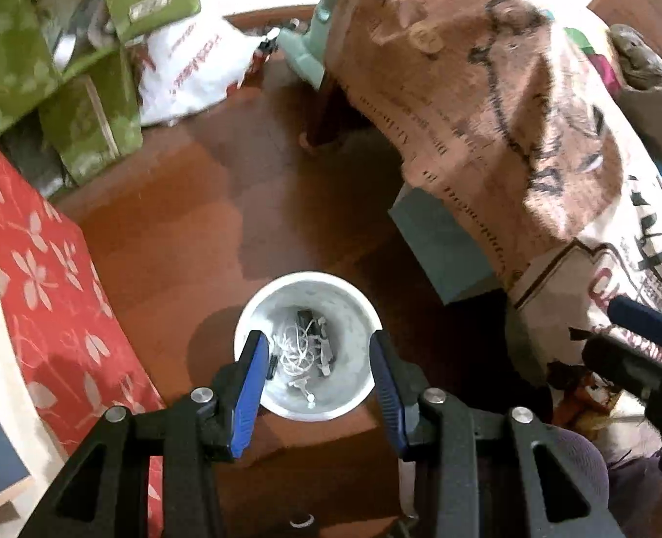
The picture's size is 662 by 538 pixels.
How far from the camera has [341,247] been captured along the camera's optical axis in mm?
599

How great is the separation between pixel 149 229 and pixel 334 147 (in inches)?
17.75

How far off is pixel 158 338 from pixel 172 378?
7.6 cm

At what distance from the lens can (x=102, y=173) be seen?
1.657 ft

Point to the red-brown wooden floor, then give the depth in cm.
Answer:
[204,222], 54.3 cm

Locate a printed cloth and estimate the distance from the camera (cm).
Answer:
(491, 120), 22.2 cm

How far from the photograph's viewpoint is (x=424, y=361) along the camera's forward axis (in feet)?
1.883

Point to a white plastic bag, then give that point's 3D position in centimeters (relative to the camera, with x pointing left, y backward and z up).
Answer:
(194, 65), at (29.5, -49.3, 44.5)

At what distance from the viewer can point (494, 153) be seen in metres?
0.245

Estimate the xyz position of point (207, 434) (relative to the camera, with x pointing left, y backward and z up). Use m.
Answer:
(0.032, -0.065, -0.044)

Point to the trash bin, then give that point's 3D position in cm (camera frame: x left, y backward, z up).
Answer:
(307, 344), at (4.0, -50.7, -13.2)

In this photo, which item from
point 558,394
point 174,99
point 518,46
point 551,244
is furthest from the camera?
point 174,99

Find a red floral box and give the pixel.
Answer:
(52, 286)

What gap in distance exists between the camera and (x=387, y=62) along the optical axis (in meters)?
0.303

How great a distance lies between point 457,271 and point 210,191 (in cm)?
52.0

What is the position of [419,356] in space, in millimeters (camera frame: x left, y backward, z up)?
(-180, -574, -179)

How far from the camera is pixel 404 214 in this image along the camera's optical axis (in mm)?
601

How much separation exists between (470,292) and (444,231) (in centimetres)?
13.9

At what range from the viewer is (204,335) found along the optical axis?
489 mm

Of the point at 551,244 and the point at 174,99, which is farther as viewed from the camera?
the point at 174,99

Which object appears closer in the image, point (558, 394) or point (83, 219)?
point (558, 394)

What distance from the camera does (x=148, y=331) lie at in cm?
46.2
